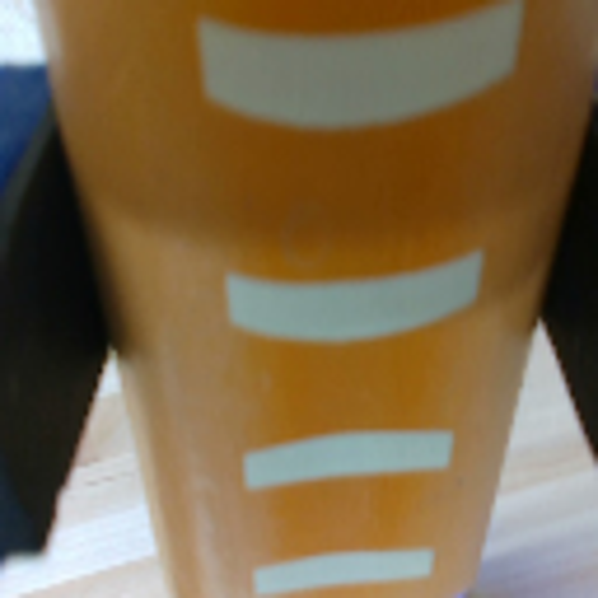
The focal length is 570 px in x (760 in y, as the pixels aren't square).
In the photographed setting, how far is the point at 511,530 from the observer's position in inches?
16.49

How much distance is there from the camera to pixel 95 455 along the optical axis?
324 millimetres

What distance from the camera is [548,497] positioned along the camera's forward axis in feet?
1.32

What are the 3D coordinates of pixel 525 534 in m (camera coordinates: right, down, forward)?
(0.163, 0.129, 0.422)

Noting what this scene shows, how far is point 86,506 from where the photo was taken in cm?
33.8

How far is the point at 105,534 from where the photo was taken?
0.35 m

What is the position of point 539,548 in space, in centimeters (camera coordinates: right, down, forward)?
(17.7, 13.9, 43.0)

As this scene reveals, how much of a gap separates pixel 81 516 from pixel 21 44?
0.20m

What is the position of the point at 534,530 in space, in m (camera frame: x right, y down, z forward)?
(0.169, 0.126, 0.419)

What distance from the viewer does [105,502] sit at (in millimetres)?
339

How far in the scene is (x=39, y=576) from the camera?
0.36m

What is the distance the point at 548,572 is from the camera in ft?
1.45

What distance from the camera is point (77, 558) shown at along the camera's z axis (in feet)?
1.16

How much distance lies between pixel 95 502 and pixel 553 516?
308 mm
